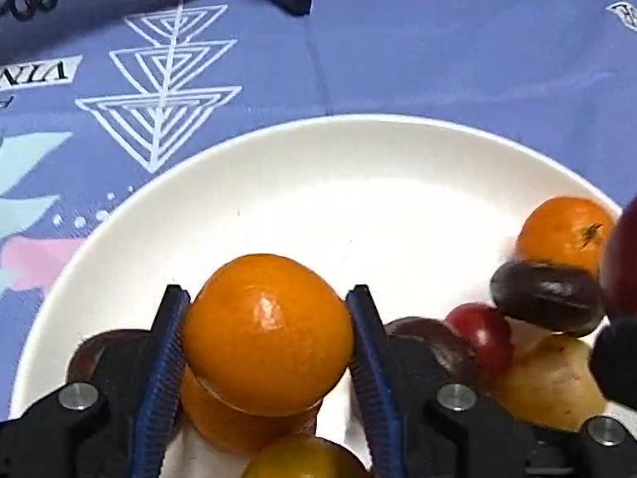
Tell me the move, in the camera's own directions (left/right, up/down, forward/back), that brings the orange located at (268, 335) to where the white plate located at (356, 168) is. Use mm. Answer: 41 mm to the right, 34 mm up, 132 mm forward
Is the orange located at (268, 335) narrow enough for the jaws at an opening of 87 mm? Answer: yep
